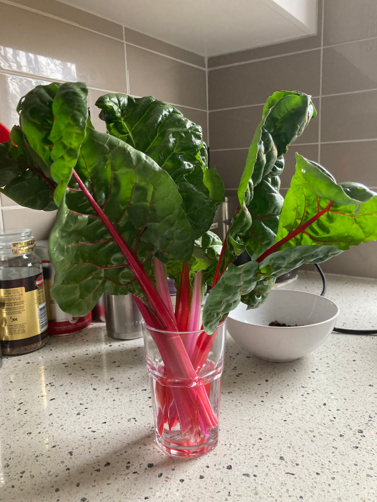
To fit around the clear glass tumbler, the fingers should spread 78 mm.
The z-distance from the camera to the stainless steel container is 971 mm.
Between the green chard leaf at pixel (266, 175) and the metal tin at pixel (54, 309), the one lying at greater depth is the metal tin.
